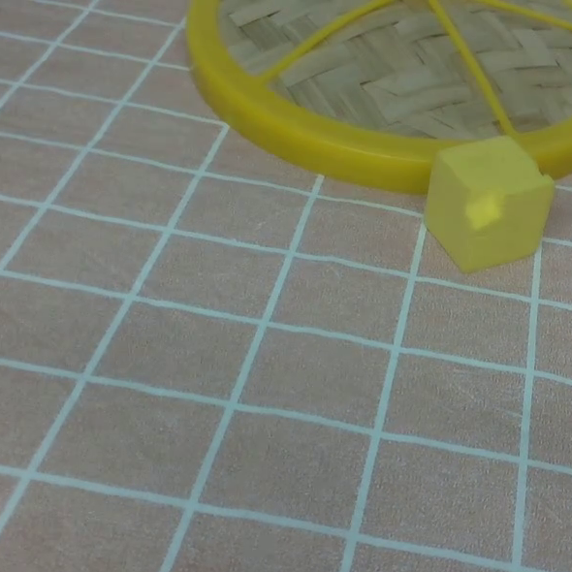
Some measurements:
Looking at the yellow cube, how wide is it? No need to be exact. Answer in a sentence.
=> I'd say 6 centimetres.
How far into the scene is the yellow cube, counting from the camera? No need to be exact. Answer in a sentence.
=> The depth is 35 centimetres.
